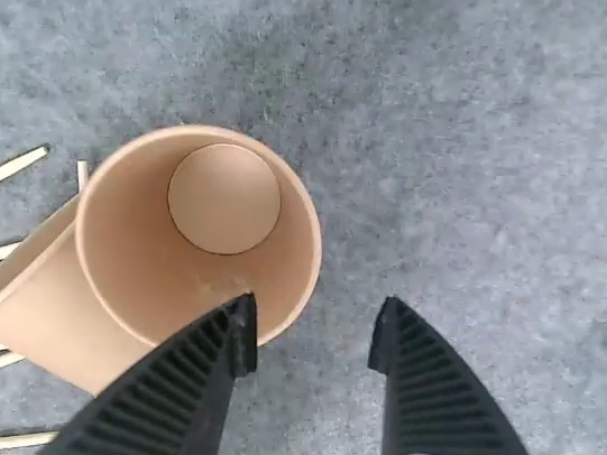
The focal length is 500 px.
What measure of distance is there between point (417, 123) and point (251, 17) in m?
0.090

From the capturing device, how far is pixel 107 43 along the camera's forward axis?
22.7cm

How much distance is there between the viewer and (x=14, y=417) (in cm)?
26.2

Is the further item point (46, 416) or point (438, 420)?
point (46, 416)

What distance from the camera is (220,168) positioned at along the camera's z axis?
0.774 ft

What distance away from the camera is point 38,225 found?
0.242m

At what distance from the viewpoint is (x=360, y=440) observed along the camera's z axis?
0.891 ft

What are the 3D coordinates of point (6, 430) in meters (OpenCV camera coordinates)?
(-0.157, 0.107, 0.263)

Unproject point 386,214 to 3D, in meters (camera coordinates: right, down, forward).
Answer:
(0.040, -0.006, 0.247)

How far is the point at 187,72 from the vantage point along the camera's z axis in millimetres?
231

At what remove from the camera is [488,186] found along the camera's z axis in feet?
0.806

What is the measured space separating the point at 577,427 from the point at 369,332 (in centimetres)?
12.6

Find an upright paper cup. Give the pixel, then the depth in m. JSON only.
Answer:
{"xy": [198, 230], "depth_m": 0.242}

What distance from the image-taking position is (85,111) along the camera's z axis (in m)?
0.233

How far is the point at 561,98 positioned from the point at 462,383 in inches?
7.48

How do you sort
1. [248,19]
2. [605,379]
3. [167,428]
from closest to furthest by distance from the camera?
[167,428], [248,19], [605,379]

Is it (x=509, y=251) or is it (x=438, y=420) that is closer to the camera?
(x=438, y=420)

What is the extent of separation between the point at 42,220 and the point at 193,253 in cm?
7.7
